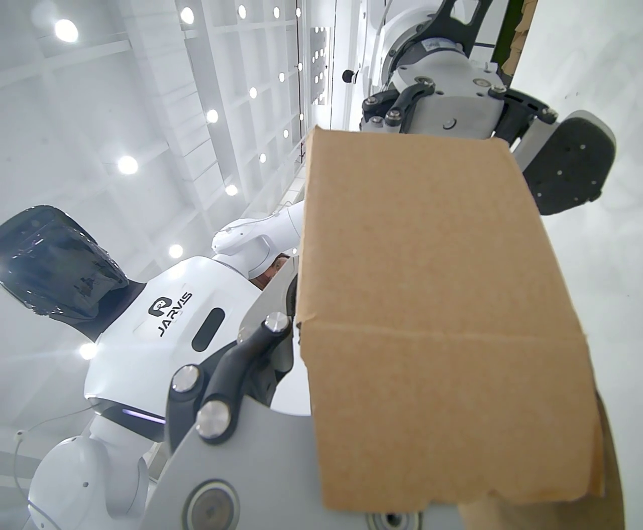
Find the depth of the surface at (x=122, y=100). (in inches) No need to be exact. 130in
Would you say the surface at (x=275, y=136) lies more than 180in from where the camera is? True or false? True
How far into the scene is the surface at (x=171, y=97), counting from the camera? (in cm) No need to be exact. 375cm
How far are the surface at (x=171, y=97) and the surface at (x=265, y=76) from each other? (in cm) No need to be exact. 226cm
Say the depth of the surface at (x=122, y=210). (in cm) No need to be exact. 363cm
